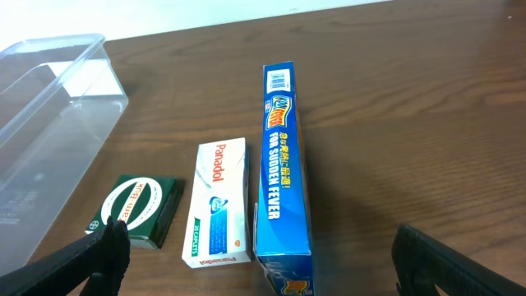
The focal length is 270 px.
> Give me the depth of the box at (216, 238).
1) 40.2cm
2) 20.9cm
2) 20.9cm
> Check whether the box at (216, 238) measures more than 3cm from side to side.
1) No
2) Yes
2) Yes
